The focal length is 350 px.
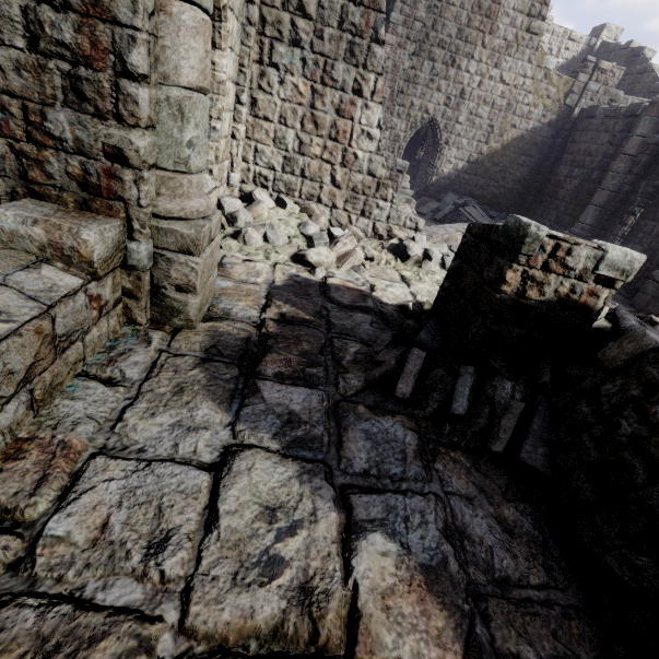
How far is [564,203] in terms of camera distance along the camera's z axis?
16168 millimetres

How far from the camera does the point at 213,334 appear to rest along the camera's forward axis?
165 inches

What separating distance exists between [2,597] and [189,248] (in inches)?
115

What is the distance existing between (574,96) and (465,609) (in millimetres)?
21343

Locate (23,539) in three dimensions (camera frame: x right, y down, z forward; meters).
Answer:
(-1.78, 1.22, 1.99)

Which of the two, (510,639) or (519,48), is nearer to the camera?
(510,639)

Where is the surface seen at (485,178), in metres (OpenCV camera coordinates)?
(7.93, -7.67, 17.99)

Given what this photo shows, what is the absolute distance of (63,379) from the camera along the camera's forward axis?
295 centimetres

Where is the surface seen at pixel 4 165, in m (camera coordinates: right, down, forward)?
(-2.88, -1.45, 3.05)

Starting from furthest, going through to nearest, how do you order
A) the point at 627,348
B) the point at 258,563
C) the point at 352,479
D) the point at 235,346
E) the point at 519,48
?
the point at 519,48 → the point at 235,346 → the point at 627,348 → the point at 352,479 → the point at 258,563

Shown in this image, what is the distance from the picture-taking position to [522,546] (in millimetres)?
2825

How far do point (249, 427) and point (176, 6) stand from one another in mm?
3579

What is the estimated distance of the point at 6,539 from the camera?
1968mm

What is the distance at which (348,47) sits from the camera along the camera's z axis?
23.6 ft

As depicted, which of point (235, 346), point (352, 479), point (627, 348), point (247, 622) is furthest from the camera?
point (235, 346)

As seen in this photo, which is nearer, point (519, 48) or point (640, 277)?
point (640, 277)

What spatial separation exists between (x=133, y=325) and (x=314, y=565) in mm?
3105

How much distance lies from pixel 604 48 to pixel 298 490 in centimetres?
3221

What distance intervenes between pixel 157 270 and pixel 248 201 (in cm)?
550

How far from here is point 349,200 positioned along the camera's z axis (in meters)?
8.70

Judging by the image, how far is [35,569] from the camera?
189 cm

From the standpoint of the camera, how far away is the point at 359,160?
8.25 m

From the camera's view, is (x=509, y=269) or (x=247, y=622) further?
(x=509, y=269)
